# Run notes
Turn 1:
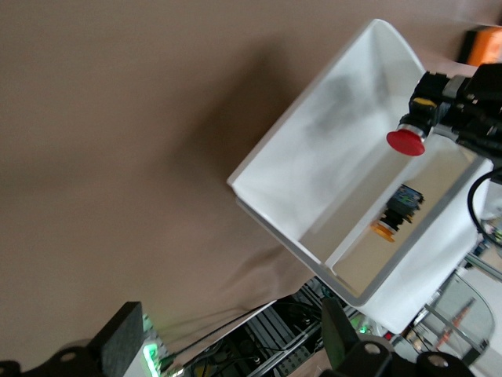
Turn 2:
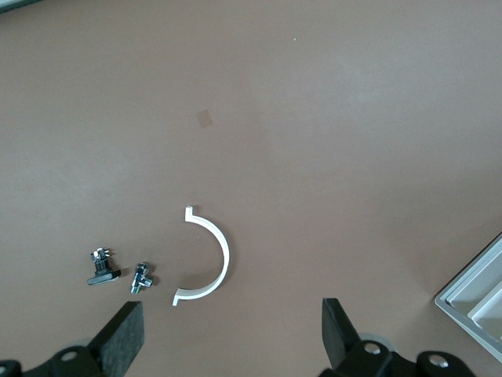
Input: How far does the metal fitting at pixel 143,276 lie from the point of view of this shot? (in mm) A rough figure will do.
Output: 584 millimeters
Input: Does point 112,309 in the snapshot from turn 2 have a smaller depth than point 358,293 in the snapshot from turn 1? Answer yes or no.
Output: No
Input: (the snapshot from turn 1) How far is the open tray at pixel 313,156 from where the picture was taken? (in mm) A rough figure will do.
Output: 420 millimeters
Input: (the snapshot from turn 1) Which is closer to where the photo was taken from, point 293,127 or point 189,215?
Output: Point 293,127
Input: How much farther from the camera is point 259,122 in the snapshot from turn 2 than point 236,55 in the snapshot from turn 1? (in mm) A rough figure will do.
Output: 131 millimeters
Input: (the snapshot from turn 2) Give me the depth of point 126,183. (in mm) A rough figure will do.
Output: 579 millimeters
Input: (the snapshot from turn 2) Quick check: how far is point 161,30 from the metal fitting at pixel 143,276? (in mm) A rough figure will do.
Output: 458 millimeters
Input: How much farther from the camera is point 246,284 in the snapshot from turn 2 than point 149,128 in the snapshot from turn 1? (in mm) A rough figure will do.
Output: 190 millimeters
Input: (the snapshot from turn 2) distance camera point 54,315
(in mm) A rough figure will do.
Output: 613 millimeters
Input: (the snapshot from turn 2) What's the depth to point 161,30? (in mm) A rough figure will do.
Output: 544 millimeters
